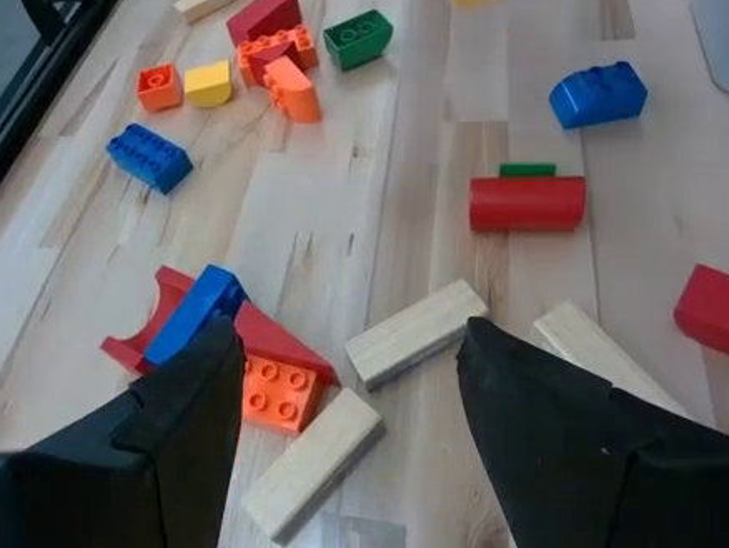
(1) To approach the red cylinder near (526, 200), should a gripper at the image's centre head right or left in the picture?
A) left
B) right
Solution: B
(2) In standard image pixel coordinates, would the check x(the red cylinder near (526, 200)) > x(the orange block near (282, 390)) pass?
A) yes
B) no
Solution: A
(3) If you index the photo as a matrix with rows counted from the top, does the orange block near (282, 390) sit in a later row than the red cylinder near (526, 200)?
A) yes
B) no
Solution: A
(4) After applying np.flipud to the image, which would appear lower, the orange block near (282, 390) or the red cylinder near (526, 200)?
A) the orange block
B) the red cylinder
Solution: B
